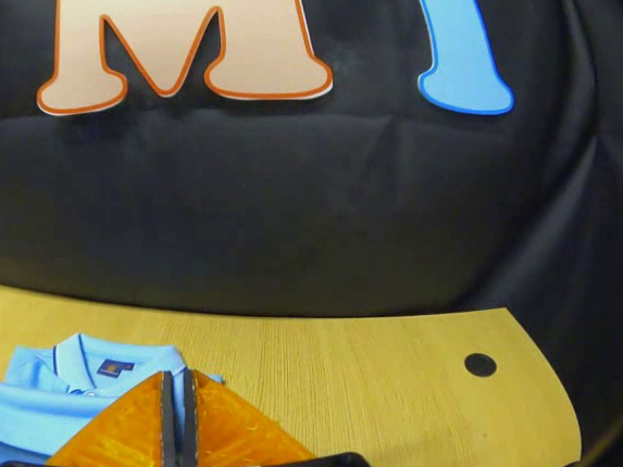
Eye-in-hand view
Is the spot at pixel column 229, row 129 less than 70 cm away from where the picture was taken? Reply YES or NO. YES
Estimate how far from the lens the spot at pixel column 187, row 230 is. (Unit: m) 0.418 m
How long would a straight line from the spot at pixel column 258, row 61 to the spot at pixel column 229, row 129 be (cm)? 9.9 cm
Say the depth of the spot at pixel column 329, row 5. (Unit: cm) 34.6 cm
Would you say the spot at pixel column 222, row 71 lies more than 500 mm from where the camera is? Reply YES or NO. NO
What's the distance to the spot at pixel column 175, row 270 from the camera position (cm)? 44.4 cm
